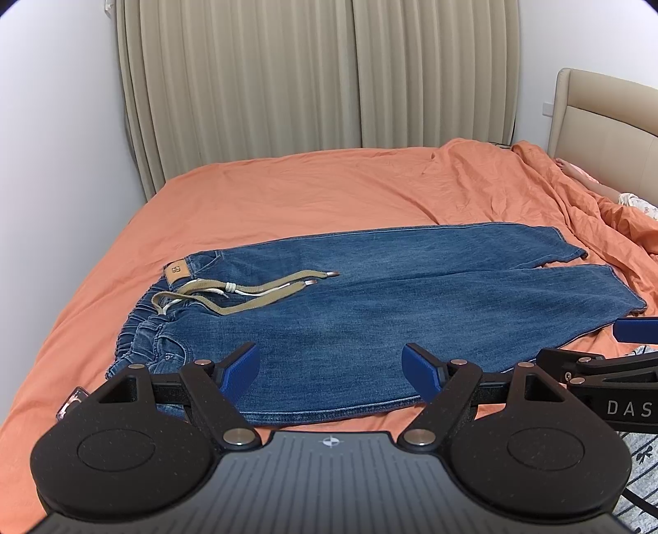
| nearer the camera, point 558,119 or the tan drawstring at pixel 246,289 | the tan drawstring at pixel 246,289 |
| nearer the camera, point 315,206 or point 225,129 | point 315,206 |
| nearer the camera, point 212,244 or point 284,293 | point 284,293 |
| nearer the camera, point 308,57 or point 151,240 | point 151,240 |
